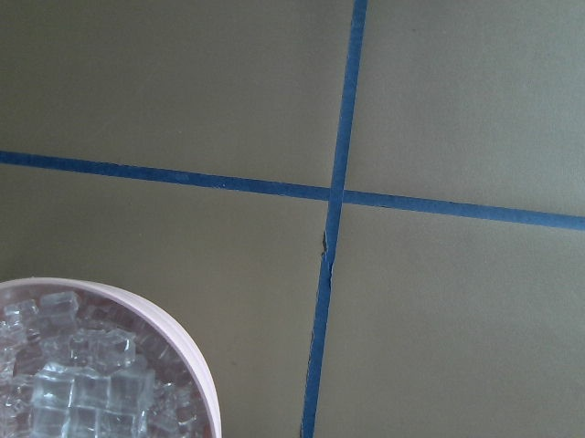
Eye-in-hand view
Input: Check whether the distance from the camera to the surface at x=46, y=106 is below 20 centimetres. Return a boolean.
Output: False
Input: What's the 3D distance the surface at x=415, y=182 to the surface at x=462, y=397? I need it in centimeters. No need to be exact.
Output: 17
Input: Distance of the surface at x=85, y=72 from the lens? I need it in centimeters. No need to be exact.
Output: 33
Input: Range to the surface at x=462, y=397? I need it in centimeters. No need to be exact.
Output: 32
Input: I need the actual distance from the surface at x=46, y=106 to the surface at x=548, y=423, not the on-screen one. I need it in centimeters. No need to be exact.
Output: 46
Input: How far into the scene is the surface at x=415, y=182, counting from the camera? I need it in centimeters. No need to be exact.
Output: 32
